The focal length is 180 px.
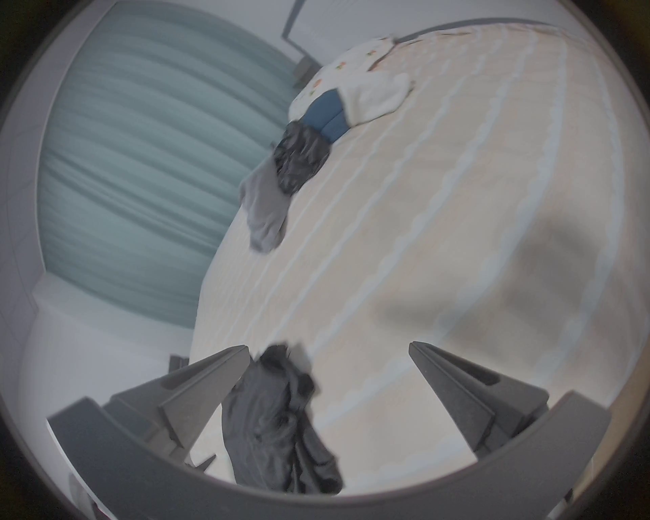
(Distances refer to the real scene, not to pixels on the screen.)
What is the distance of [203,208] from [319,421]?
5.491 ft

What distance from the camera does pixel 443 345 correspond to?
109mm

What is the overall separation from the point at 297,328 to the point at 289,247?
6.23 inches

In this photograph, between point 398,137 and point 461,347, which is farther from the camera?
point 398,137

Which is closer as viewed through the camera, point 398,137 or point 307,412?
point 307,412

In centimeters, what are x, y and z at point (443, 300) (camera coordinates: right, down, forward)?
(9.3, 3.1, 12.1)

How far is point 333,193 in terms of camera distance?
0.954 ft

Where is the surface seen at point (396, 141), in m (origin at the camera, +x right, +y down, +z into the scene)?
(0.106, -0.175, 0.217)

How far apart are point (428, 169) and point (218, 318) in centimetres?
72.7

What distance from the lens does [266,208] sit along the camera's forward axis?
373mm

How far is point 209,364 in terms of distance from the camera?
0.06 m

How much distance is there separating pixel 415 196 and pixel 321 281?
155 mm

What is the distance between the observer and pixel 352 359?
0.16m

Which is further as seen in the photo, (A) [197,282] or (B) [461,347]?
(A) [197,282]

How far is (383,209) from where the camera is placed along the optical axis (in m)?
0.20

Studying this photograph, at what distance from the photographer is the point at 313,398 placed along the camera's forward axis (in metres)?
0.17

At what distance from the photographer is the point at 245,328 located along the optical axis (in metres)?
0.36

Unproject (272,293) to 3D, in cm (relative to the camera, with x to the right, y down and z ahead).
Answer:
(-10.0, 6.3, 32.5)

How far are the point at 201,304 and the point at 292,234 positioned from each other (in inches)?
42.37

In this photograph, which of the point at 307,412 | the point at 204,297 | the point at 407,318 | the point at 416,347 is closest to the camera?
the point at 416,347

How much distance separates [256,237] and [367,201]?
257 mm

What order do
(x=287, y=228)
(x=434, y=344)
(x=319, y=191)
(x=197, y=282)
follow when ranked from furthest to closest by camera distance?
(x=197, y=282) → (x=287, y=228) → (x=319, y=191) → (x=434, y=344)

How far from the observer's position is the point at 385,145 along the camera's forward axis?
0.767ft
